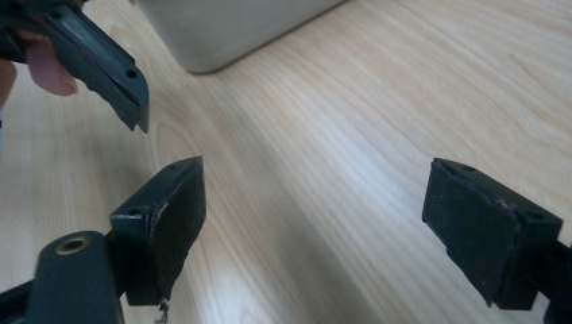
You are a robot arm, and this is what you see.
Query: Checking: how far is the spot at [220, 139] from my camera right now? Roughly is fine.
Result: Around 20 cm.
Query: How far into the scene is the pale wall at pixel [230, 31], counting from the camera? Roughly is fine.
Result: I'd estimate 22 cm.
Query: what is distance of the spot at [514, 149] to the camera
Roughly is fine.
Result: Close to 16 cm.
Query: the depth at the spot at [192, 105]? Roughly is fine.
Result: Roughly 22 cm from the viewpoint.
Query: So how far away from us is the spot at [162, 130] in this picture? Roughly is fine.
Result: Somewhere near 22 cm.
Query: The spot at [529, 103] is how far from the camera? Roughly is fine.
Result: Somewhere near 17 cm.
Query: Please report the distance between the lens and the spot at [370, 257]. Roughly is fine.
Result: The depth is 14 cm.
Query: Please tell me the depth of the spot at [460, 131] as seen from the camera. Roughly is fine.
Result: About 17 cm from the camera.
